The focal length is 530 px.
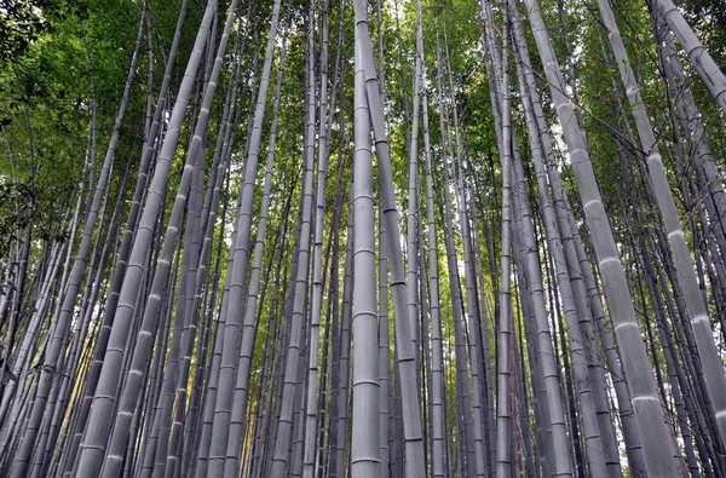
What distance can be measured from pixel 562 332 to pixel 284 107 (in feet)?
12.9

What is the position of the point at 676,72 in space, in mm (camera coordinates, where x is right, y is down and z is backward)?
(1649, -877, -2793)

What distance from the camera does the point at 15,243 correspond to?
16.5 ft

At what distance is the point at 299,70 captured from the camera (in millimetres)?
5867

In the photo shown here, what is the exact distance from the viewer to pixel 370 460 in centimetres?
130

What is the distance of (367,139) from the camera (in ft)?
5.65

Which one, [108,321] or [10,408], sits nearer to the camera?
[108,321]

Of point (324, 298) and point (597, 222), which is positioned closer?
point (597, 222)

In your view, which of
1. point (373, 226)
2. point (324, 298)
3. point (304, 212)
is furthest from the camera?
point (324, 298)

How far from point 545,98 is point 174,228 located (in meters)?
4.10

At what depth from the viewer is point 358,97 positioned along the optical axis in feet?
6.03

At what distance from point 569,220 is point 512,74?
253 centimetres

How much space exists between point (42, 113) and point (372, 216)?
4564 mm

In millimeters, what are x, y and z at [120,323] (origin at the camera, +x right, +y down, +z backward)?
(-965, 337, -2115)

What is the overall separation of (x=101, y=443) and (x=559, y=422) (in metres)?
2.07

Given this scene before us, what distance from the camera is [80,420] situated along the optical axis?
10.7 feet

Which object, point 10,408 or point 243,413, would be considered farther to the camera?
point 10,408

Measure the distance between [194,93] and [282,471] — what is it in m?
3.00

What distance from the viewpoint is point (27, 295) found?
5.92 meters

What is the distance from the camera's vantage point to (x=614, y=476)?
8.96 feet

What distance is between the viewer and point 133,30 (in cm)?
503

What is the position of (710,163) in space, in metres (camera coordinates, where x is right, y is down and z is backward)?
(1.66, -0.36, -2.54)

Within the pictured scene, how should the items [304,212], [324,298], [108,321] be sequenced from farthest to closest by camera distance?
1. [324,298]
2. [304,212]
3. [108,321]
